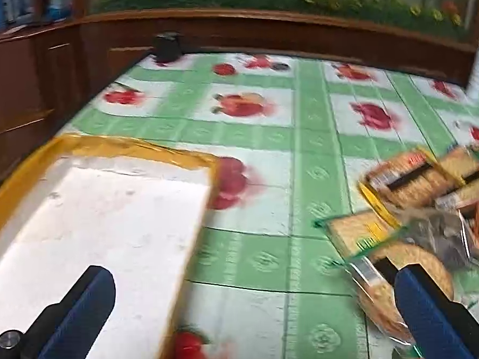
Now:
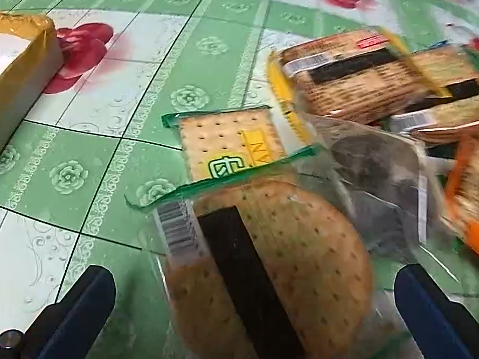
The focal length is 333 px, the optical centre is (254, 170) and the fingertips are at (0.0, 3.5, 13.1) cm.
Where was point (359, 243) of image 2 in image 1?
[441, 264]
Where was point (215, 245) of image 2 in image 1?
[383, 274]
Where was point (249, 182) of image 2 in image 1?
[386, 245]
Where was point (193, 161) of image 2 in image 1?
[347, 242]
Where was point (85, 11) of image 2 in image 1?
[209, 146]
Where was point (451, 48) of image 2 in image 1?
[461, 149]
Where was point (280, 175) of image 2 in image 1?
[396, 241]
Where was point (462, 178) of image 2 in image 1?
out of view
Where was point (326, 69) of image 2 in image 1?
[396, 181]
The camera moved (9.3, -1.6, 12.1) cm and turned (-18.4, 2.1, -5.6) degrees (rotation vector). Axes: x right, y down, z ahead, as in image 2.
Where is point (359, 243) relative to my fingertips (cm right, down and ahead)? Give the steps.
Match in image 1: (441, 264)
Lens distortion: too large to triangulate
Depth ≈ 12.0 cm
Right of the camera ≈ 4.0 cm
Down from the camera ≈ 2.8 cm
From the fingertips = (right, down, depth) - fingertips = (4.0, 2.8, 12.0) - (0.0, 3.5, 13.1) = (4.0, -0.7, -1.1) cm
Would the fingertips close on that exact spot? maybe
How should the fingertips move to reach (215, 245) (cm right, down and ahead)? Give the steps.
Match in image 1: (383, 274)
Lens distortion: too large to triangulate
Depth ≈ 11.1 cm
Right of the camera = (x - centre x) * depth / focal length = (215 - 254) * 11.1 / 333 = -1.3 cm
Down from the camera = (y - centre y) * depth / focal length = (245 - 170) * 11.1 / 333 = 2.5 cm
From the fingertips = (right, down, depth) - fingertips = (-1.3, 2.5, 11.1) - (0.0, 3.5, 13.1) = (-1.3, -1.0, -2.0) cm
Would the fingertips close on that exact spot? maybe
